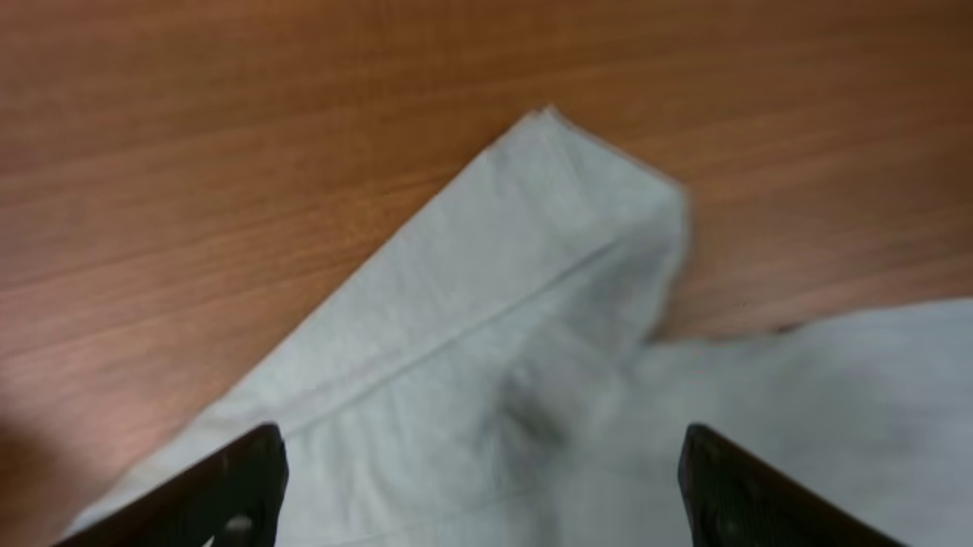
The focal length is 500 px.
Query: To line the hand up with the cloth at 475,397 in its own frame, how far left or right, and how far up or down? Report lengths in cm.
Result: 0.4 to the left, then 6.3 down
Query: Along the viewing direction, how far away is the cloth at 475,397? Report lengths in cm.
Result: 20.5
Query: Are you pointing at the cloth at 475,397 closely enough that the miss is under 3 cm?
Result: no
